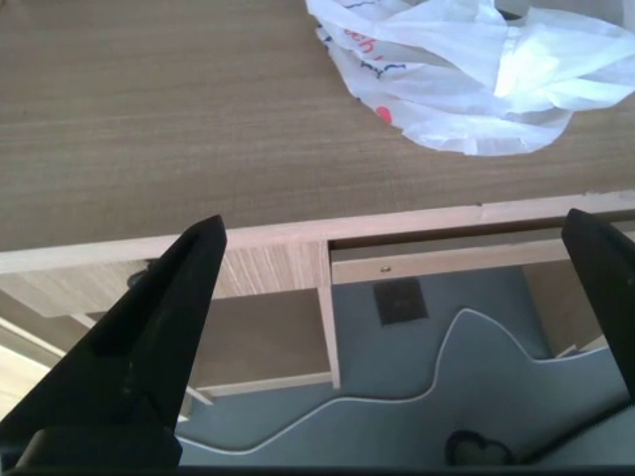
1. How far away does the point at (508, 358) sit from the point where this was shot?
98.6 cm
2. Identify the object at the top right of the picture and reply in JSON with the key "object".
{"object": "white plastic bag"}
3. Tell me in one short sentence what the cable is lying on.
The cable is lying on the grey floor.
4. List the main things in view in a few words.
Desk, plastic bag, cable, floor, gripper fingers
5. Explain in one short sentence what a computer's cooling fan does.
A cooling fan moves air through the computer to keep its parts from overheating.
